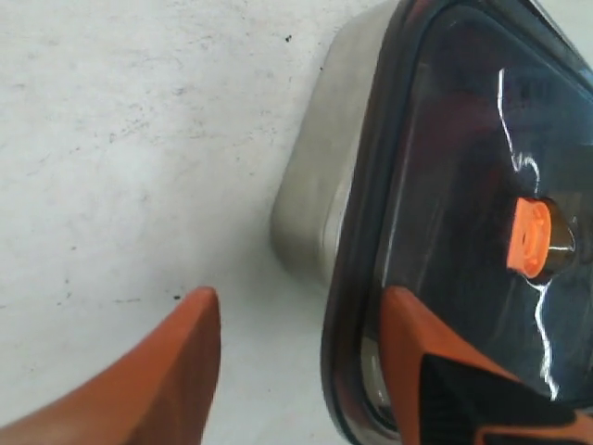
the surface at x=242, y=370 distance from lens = 7.6 inches.
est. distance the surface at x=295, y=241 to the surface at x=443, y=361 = 3.9 inches.
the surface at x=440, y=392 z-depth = 3.1 inches.
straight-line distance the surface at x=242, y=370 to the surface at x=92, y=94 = 4.8 inches.
